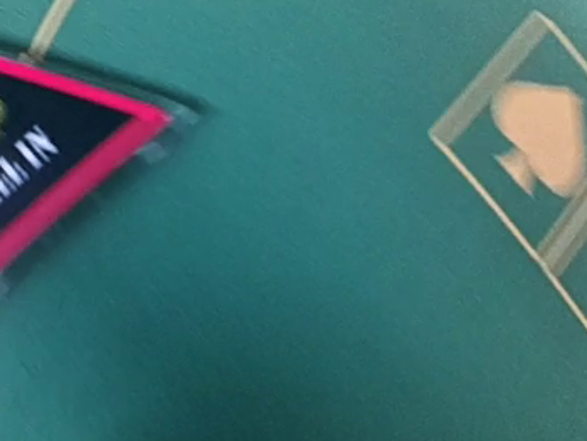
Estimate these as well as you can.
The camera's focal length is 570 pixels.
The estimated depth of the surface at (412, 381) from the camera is 5.1 in.
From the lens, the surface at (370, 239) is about 5.1 in away.
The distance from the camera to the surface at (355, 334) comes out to 5.0 in.
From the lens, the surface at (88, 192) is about 4.3 in away.
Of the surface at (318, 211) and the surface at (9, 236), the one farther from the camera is the surface at (318, 211).
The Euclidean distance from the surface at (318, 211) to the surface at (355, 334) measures 1.1 in.
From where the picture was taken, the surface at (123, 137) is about 4.3 in away.
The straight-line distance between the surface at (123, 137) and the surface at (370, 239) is 2.3 in.
